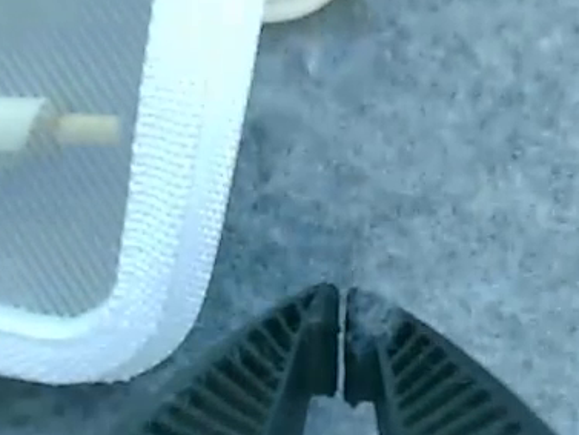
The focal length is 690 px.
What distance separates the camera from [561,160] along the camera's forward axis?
0.135 metres

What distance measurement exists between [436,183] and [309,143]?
28 millimetres

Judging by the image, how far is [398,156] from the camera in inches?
5.52

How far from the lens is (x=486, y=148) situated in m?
0.138

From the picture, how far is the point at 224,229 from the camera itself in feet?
0.474

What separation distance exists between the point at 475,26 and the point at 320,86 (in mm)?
35

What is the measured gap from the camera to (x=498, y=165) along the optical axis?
0.450ft

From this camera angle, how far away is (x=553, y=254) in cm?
13.4

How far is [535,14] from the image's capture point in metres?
0.139

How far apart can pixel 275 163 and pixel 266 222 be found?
0.48 inches

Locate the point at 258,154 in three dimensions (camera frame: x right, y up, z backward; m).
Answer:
(-0.006, 0.013, -0.144)

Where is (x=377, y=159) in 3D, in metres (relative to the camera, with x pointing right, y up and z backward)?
(0.018, 0.012, -0.141)

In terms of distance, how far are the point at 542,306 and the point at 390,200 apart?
1.46 inches

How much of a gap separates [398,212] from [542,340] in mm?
38

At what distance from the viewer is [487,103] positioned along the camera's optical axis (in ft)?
0.454

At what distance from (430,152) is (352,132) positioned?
1.7 cm

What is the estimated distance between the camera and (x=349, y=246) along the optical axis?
0.140m

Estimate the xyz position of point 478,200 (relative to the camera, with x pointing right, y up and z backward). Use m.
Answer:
(0.038, 0.003, -0.137)
